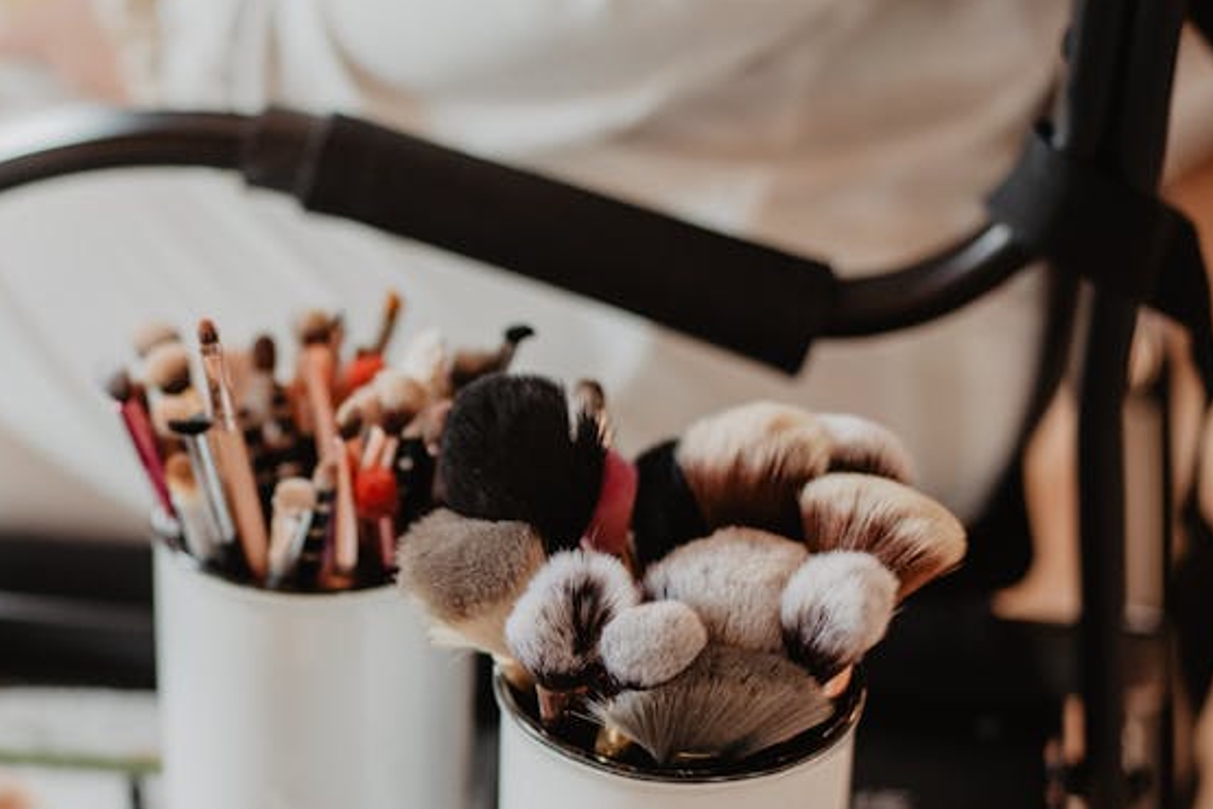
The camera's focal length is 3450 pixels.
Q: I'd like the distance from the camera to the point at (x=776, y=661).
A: 927 mm
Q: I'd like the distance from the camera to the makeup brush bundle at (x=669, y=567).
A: 951 mm
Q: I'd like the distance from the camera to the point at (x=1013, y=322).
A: 1212 mm
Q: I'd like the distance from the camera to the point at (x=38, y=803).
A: 1195 mm
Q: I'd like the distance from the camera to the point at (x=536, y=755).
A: 965 mm
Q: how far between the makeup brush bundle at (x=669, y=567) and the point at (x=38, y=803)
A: 319 mm
